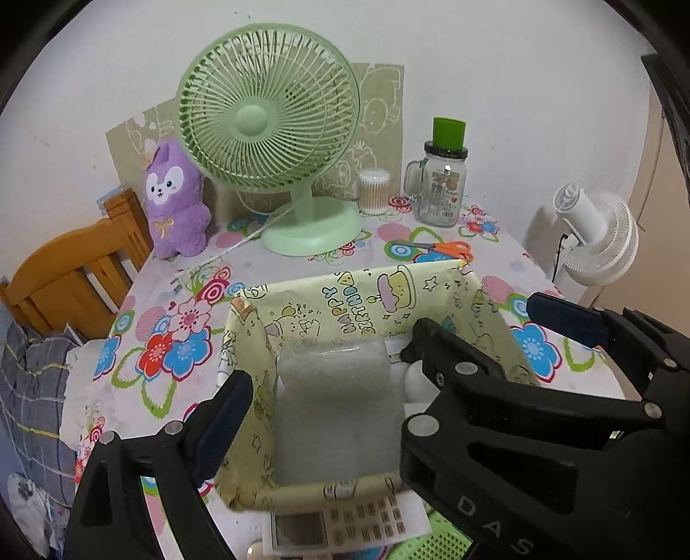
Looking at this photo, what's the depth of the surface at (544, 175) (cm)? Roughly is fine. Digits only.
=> 52
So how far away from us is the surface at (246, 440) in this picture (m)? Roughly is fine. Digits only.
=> 0.14
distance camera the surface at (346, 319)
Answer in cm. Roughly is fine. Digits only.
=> 23
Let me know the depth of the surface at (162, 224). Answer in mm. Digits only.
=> 361
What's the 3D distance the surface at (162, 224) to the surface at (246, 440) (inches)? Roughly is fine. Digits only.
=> 16
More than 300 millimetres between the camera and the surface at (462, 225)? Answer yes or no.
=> Yes.
